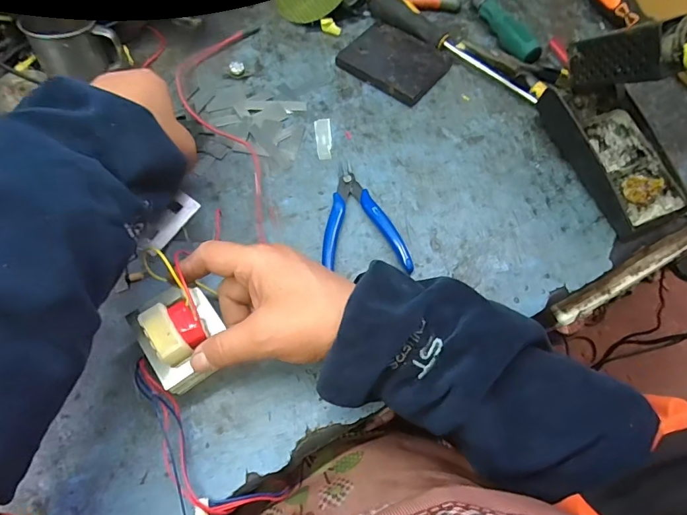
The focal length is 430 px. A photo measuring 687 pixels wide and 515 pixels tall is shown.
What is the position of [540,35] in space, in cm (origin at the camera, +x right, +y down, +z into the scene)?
(23.9, -26.8, 52.2)

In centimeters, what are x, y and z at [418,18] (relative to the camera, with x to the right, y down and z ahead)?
(8.6, -27.5, 49.5)

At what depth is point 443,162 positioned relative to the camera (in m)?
0.440

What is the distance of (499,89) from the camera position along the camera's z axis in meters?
0.478

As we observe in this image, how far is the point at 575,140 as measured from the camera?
1.346 feet

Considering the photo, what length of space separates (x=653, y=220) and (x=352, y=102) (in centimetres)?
32.1

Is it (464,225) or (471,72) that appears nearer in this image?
(464,225)

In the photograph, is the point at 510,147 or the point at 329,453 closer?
the point at 329,453

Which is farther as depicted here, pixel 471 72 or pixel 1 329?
pixel 471 72

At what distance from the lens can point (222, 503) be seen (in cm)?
31.5

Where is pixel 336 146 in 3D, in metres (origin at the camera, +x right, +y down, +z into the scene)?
(-0.007, -0.114, 0.445)

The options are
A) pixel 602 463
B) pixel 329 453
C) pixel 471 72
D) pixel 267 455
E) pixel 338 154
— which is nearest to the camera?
pixel 602 463

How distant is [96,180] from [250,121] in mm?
236

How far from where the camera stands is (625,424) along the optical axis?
0.291m

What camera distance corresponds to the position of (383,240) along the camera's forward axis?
404mm

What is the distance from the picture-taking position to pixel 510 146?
0.448 m

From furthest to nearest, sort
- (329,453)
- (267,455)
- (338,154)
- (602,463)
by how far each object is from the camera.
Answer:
(338,154) > (329,453) > (267,455) > (602,463)

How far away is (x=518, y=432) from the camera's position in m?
0.282

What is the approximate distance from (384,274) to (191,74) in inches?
13.70

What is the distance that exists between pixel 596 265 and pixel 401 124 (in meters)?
0.234

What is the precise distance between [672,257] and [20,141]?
0.542 meters

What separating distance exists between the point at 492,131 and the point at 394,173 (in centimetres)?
12.0

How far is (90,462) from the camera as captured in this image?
1.077ft
